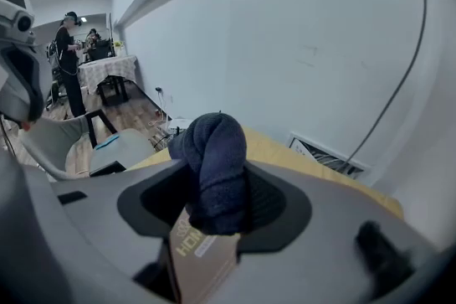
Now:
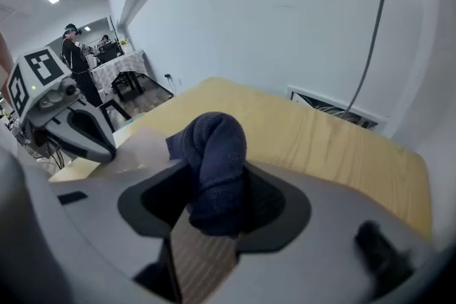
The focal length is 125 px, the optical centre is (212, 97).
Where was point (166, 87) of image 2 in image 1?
[155, 100]
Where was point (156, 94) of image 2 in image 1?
[142, 104]
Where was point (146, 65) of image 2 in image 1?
[136, 73]
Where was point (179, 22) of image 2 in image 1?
[185, 41]
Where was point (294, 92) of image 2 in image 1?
[296, 138]
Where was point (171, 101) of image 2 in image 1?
hidden
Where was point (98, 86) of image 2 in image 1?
[82, 83]
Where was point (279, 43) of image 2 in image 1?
[292, 94]
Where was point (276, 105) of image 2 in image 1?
[290, 159]
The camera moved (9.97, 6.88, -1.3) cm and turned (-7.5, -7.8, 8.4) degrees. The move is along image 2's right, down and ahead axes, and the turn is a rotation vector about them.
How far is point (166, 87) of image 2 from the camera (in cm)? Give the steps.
In image 1: (155, 100)
Lens distortion: small
With the camera's turn undone = (155, 100) rotated by (7.5, 7.8, -8.4) degrees = (174, 91)
Shift in x = 174 - 166 = 8 px, too small to triangulate
Estimated depth ≈ 188.6 cm
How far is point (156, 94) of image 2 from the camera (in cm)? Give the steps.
In image 1: (142, 104)
Lens distortion: too large to triangulate
Estimated depth ≈ 207.4 cm
